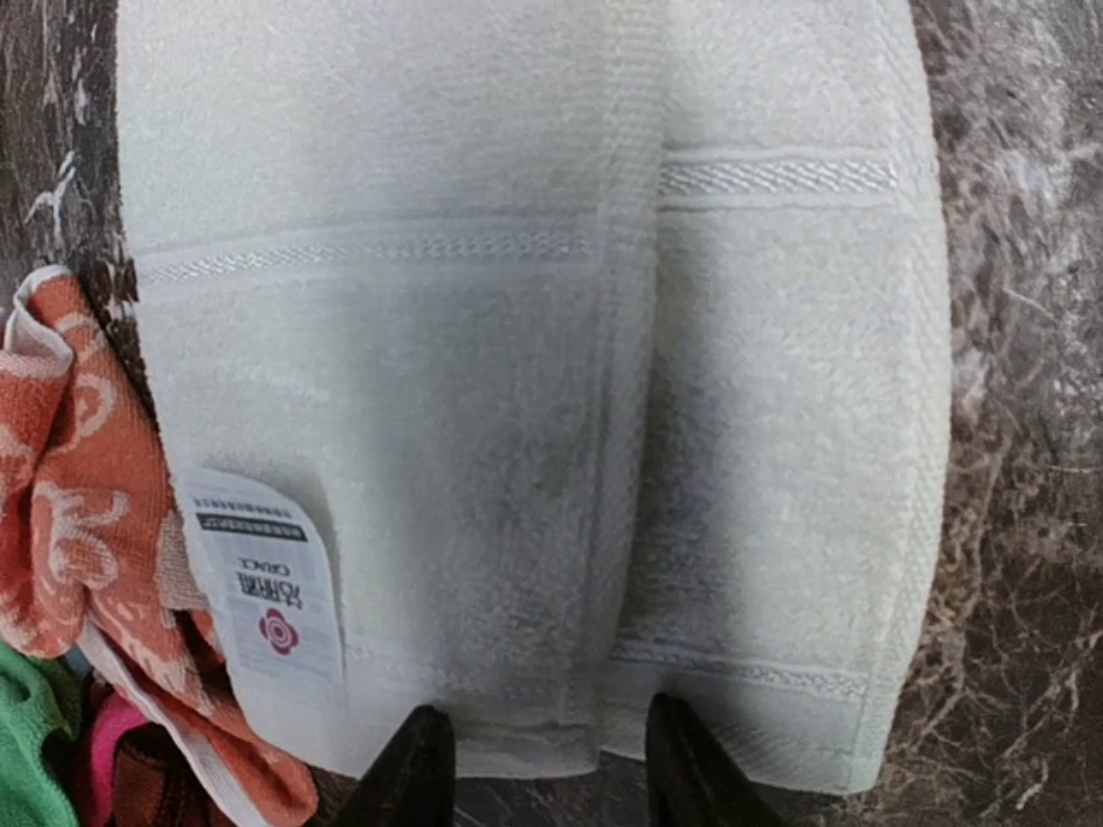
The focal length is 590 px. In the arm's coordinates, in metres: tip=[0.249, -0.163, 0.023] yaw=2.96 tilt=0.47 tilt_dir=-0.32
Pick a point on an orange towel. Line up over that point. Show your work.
Orange towel: pixel (90, 521)
Where the gripper would land: (557, 719)
Error right in the image ≈ -0.125 m
Error up in the image ≈ 0.016 m
Image right, in the arm's axes = (cos(yaw), sin(yaw)) = (cos(2.96), sin(2.96)) = (-0.984, 0.181)
Image up, in the arm's axes = (-sin(yaw), cos(yaw)) = (-0.181, -0.984)
Move = error right · image right + error up · image up = -0.125 · (-0.984, 0.181) + 0.016 · (-0.181, -0.984) = (0.120, -0.038) m
Goal = tip + move = (0.249, -0.163) + (0.120, -0.038) = (0.369, -0.201) m
Length of the move = √(0.120² + (-0.038)²) = 0.126 m
Lined up already (within 0.02 m)? 0.126 ≥ 0.02, so no
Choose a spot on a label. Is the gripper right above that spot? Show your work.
Label: pixel (254, 543)
Where the gripper would land: (557, 719)
Error right in the image ≈ -0.053 m
Error up in the image ≈ 0.029 m
Image right, in the arm's axes = (cos(yaw), sin(yaw)) = (cos(2.96), sin(2.96)) = (-0.984, 0.181)
Image up, in the arm's axes = (-sin(yaw), cos(yaw)) = (-0.181, -0.984)
Move = error right · image right + error up · image up = -0.053 · (-0.984, 0.181) + 0.029 · (-0.181, -0.984) = (0.047, -0.038) m
Goal = tip + move = (0.249, -0.163) + (0.047, -0.038) = (0.296, -0.201) m
Length of the move = √(0.047² + (-0.038)²) = 0.060 m
Lined up (within 0.02 m)? 0.060 ≥ 0.02, so no
